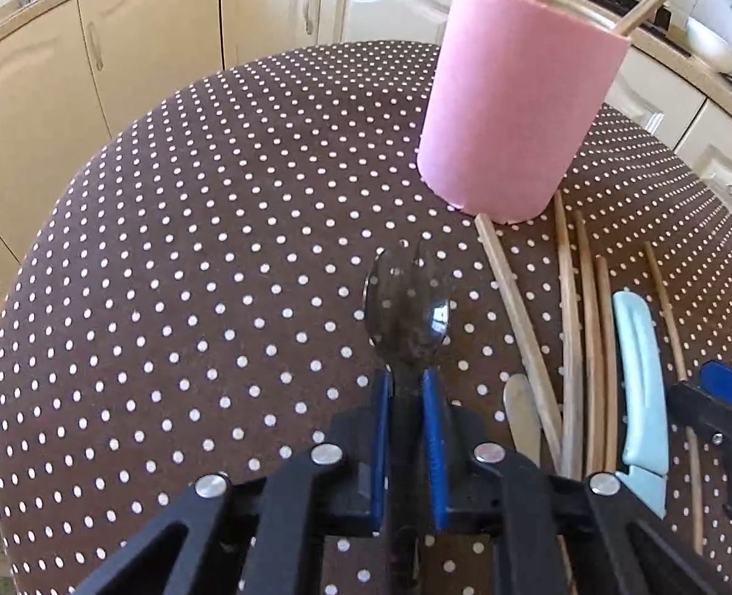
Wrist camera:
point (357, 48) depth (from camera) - 28.0 centimetres.
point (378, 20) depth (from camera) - 63.3 centimetres.
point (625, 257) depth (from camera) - 17.4 centimetres.
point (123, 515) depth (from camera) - 9.1 centimetres.
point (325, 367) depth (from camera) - 12.9 centimetres.
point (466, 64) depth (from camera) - 13.1 centimetres.
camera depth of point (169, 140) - 19.2 centimetres.
